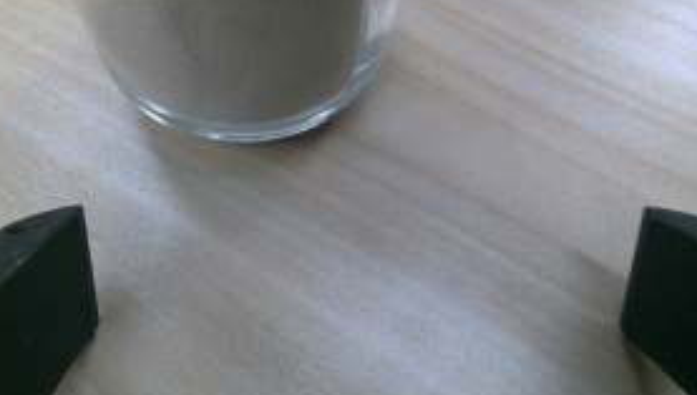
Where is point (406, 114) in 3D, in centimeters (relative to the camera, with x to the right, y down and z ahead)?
(1.2, -1.8, 11.6)

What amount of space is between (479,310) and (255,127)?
53mm

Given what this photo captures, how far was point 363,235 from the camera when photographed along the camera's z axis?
0.339ft

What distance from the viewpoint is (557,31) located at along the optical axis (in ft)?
0.43

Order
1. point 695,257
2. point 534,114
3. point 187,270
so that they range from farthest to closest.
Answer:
point 534,114 → point 187,270 → point 695,257

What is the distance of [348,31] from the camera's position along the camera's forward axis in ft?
0.30

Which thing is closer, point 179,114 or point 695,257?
point 695,257

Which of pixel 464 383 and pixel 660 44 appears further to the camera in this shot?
pixel 660 44

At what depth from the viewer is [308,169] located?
4.28 inches

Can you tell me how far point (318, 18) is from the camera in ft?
0.28

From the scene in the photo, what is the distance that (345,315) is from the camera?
9.6cm

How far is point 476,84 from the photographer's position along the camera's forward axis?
0.399 feet

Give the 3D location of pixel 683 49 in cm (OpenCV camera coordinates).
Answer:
(7.7, -3.4, 13.0)

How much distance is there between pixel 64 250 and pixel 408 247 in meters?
0.06

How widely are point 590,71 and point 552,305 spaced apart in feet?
0.18

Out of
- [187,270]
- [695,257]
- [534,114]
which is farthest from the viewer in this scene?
[534,114]

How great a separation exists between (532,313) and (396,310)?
0.02 meters

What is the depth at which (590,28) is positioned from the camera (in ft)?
0.43

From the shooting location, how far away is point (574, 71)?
12.5 centimetres

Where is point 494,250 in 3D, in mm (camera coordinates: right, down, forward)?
(27, 10, 104)

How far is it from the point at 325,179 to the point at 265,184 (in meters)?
0.01

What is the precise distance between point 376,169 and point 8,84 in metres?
0.08

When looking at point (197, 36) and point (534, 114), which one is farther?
point (534, 114)
